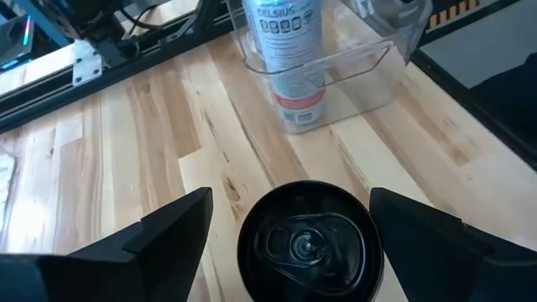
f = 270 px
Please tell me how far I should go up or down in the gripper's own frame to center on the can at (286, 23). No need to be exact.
Up by 0.08 metres.
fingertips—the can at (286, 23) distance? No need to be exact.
0.15 metres.
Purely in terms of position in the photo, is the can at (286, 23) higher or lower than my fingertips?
Higher.
